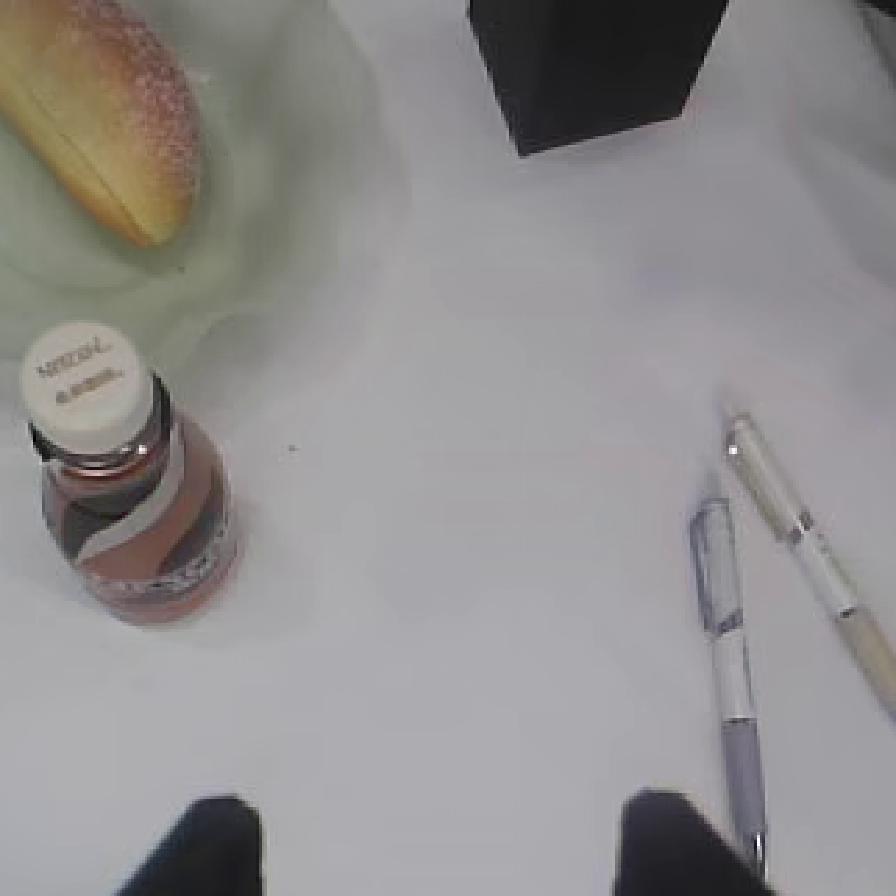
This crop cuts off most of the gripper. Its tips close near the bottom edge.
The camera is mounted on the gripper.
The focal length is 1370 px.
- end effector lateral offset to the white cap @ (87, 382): Left by 0.086 metres
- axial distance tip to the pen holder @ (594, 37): 0.421 metres
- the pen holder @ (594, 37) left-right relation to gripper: Right
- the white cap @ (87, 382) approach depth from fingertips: 0.233 metres
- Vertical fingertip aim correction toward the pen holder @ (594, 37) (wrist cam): Up
